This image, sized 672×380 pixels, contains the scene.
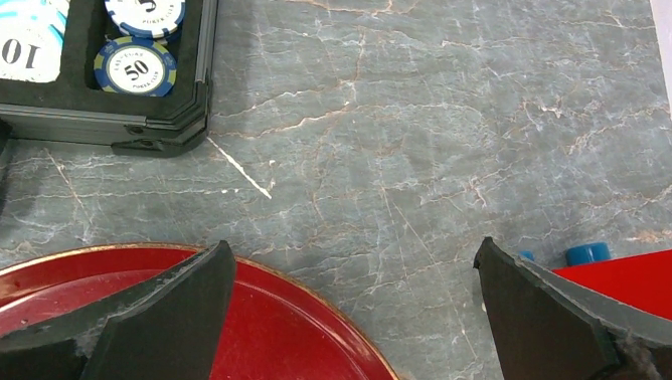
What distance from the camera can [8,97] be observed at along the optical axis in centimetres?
20.6

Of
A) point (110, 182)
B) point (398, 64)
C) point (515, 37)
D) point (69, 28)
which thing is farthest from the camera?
point (515, 37)

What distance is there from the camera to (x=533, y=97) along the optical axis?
34.6 cm

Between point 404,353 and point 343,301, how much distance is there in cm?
5.0

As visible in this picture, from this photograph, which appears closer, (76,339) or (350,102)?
(76,339)

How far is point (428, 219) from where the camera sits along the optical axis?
0.958ft

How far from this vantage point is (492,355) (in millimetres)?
273

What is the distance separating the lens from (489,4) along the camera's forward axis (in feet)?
1.198

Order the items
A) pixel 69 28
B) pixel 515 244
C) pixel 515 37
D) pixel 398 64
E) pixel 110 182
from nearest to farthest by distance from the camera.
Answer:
1. pixel 69 28
2. pixel 110 182
3. pixel 515 244
4. pixel 398 64
5. pixel 515 37

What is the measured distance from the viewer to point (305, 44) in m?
0.311

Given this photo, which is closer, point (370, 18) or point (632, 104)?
point (370, 18)

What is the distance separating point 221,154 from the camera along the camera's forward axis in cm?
27.4

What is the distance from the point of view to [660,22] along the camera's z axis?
1.496 ft

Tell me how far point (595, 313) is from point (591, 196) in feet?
0.955

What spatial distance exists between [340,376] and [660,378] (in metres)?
0.209

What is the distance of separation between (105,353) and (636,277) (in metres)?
0.216

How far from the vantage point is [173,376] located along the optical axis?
0.336 feet

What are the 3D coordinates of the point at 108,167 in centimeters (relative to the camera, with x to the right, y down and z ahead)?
(-13.0, -1.3, 25.7)

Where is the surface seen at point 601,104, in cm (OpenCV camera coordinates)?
(22.9, -7.4, 36.2)

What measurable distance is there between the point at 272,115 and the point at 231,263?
0.159 meters

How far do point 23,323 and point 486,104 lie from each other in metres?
0.322

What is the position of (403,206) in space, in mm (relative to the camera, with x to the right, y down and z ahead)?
(46, 11, 291)

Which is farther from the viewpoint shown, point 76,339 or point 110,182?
point 110,182
